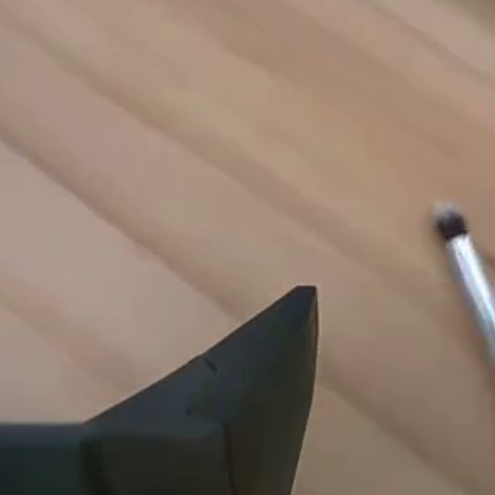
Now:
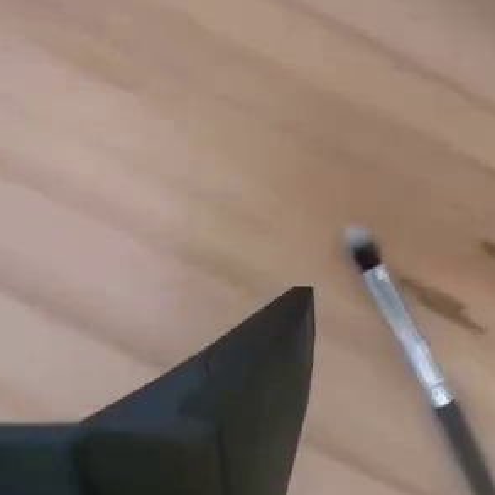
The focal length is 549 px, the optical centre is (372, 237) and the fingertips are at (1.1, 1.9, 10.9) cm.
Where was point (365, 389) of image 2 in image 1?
[440, 363]
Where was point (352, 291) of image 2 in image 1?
[437, 259]
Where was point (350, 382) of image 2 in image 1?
[430, 355]
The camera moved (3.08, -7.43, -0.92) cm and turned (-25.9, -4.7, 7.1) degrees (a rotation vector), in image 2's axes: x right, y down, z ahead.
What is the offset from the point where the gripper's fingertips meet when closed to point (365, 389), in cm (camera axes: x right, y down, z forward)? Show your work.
In image 1: (440, 363)
Lens distortion: small
Corrected for the turn = (440, 363) rotated by (25.9, 4.7, -7.1) degrees = (487, 98)
Shift in y = 98 − 389 = -291 px
Pixels from centre = 98 − 237 = -139 px
Depth = (focal length × move down − pixels from centre × move ahead) / shift = (549 × (-7.43) − (-139) × (-0.92)) / (-291) = (-4079.07 − 127.88) / (-291) = -4206.95 / (-291) = 14.5 cm
Right of the camera = (x − centre x) × depth / focal length = (365 − 372) × 14.5 / 549 = -0.2 cm
Down from the camera = (y − centre y) × depth / focal length = (389 − 237) × 14.5 / 549 = 4.0 cm
From the fingertips = (right, down, depth) − fingertips = (-0.2, 4.0, 14.5) − (1.1, 1.9, 10.9) = (-1.3, 2.1, 3.6) cm
Between the fingers? no
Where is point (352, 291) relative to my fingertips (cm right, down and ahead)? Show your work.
In image 1: (437, 259)
Lens distortion: small
Corrected for the turn = (437, 259) rotated by (25.9, 4.7, -7.1) degrees = (478, -17)
Shift in y = -17 − 291 = -308 px
Pixels from centre = -17 − 237 = -254 px
Depth = (focal length × move down − pixels from centre × move ahead) / shift = (549 × (-7.43) − (-254) × (-0.92)) / (-308) = (-4079.07 − 233.68) / (-308) = -4312.75 / (-308) = 14.0 cm
Right of the camera = (x − centre x) × depth / focal length = (352 − 372) × 14.0 / 549 = -0.5 cm
Down from the camera = (y − centre y) × depth / focal length = (291 − 237) × 14.0 / 549 = 1.4 cm
From the fingertips = (right, down, depth) − fingertips = (-0.5, 1.4, 14.0) − (1.1, 1.9, 10.9) = (-1.6, -0.5, 3.1) cm
Between the fingers? no
